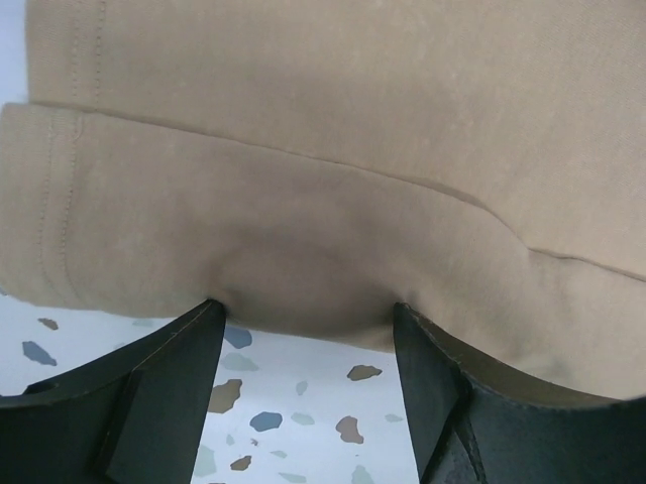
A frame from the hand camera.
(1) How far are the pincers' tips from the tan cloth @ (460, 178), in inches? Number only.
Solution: 2.9
